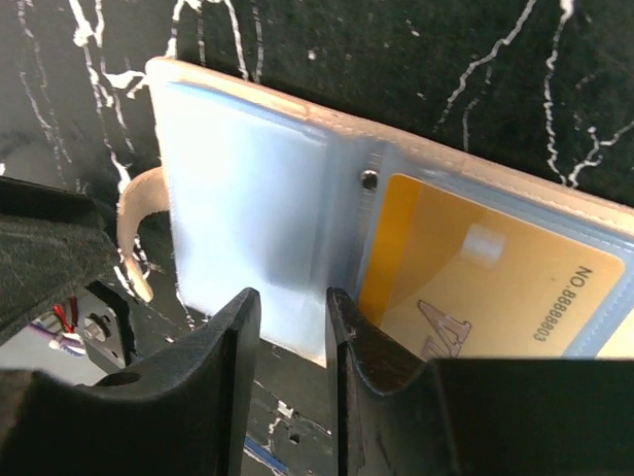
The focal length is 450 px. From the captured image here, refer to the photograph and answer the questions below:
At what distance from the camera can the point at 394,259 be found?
0.12 m

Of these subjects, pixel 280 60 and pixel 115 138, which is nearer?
pixel 280 60

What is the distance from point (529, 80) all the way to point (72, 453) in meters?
0.10

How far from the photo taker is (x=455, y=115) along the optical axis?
4.13 inches

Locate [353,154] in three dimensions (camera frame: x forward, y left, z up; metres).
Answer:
(0.116, -0.009, 0.022)

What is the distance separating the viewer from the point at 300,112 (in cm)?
12.0

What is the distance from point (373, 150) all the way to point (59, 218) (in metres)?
0.11

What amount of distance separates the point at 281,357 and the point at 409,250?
103mm

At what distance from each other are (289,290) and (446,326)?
0.182 ft

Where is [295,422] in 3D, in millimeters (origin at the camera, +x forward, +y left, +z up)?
(227, 11, -95)

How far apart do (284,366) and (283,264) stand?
2.83 inches

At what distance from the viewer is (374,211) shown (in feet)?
0.40

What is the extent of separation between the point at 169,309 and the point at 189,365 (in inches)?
6.50

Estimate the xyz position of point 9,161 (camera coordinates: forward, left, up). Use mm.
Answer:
(246, 172, 43)

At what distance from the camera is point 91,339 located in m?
0.32

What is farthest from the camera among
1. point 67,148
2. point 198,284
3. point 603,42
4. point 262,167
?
point 67,148

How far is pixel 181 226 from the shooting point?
0.16 metres

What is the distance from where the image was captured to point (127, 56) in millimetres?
153

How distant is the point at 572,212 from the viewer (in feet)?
0.31

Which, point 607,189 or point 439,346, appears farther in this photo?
point 439,346

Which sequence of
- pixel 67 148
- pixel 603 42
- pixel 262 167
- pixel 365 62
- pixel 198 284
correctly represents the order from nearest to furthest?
pixel 603 42
pixel 365 62
pixel 262 167
pixel 198 284
pixel 67 148

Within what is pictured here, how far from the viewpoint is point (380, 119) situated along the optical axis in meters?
0.12

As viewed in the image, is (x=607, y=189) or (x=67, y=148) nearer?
(x=607, y=189)
